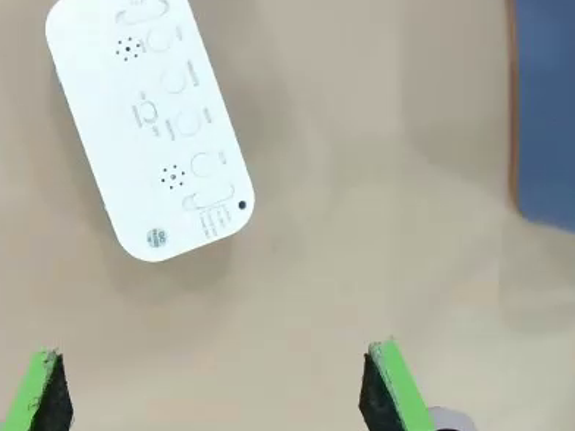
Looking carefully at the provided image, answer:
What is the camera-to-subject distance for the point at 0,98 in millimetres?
255

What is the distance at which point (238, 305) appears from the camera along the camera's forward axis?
0.307 m

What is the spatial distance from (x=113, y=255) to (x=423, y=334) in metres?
0.209

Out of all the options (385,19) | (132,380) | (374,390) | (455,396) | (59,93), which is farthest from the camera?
(455,396)

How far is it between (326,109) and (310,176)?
4.1 cm

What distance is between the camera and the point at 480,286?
0.361 meters

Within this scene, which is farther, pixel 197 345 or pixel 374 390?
pixel 197 345

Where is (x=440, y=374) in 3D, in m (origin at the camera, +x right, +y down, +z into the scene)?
(0.111, 0.112, 0.358)

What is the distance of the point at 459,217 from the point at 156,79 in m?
0.220

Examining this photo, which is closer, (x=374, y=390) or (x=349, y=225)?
(x=374, y=390)

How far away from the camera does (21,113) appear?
0.852ft

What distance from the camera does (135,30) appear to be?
23.0 centimetres

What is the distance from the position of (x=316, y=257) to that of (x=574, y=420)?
31.1 cm

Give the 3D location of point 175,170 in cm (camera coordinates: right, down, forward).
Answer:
(-5.2, -2.1, 24.3)

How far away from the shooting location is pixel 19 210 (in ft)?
0.866

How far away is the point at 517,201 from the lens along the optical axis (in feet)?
1.186

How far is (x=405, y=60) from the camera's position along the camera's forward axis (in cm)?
32.7

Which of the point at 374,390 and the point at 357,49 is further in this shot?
the point at 357,49

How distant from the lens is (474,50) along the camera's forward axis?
0.343 m

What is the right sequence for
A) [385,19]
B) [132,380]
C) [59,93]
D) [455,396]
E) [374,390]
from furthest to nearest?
1. [455,396]
2. [385,19]
3. [132,380]
4. [59,93]
5. [374,390]

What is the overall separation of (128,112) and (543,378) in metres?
0.375

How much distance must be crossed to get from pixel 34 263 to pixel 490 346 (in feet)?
1.037

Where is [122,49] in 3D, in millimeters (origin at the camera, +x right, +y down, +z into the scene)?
(-75, -78, 229)
